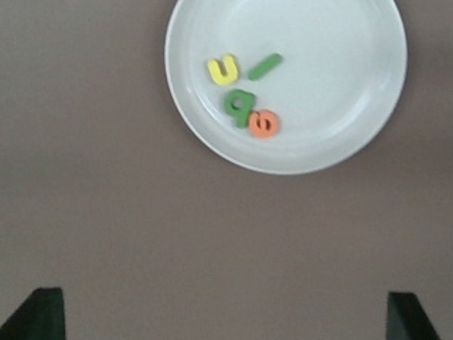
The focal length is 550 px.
**How far sideways must you move the gripper to be aligned with the beige plate at (x=334, y=3) (cm)?**
right 7.0 cm

**How much more forward travel do the fingers need to be level with the beige plate at (x=334, y=3) (cm)?**
30.8 cm

**Up or down, in the image from the gripper's camera, to point the fingers at the beige plate at (x=334, y=3)?**
up

